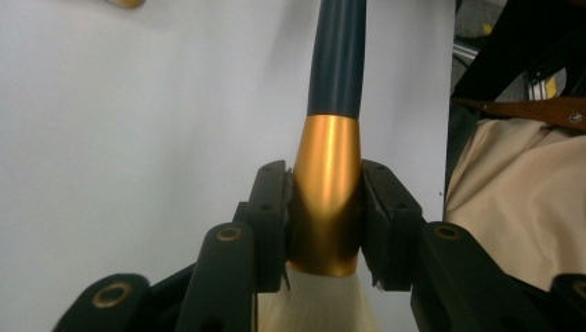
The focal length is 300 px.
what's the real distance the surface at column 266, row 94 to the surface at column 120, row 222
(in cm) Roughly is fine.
11 cm
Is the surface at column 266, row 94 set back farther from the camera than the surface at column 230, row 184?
yes
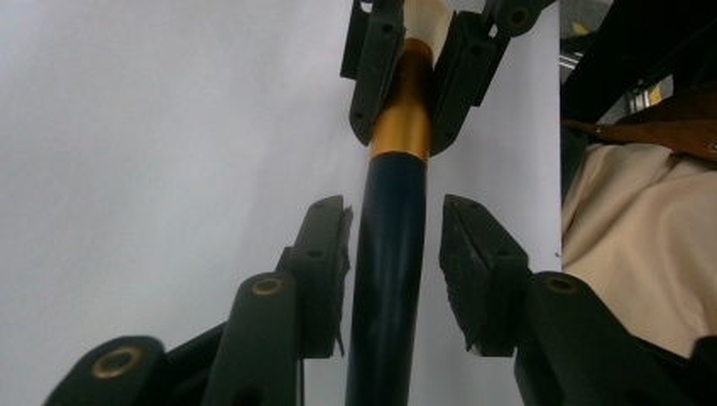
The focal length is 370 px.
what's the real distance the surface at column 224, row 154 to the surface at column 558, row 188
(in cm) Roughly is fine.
16 cm
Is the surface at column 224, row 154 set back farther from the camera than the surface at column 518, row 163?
no
